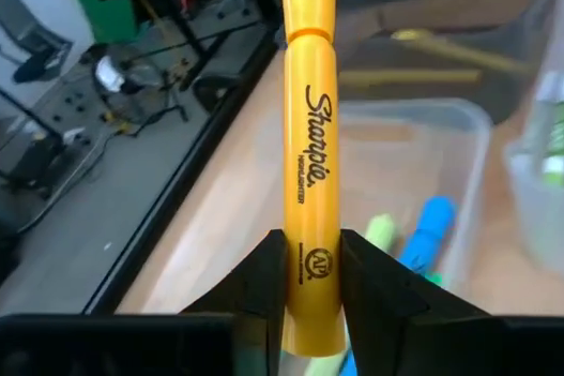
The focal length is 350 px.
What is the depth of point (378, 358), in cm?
7.0
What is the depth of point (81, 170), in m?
2.52
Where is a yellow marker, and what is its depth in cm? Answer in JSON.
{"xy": [314, 321], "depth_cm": 9.1}
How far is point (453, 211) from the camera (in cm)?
20.4
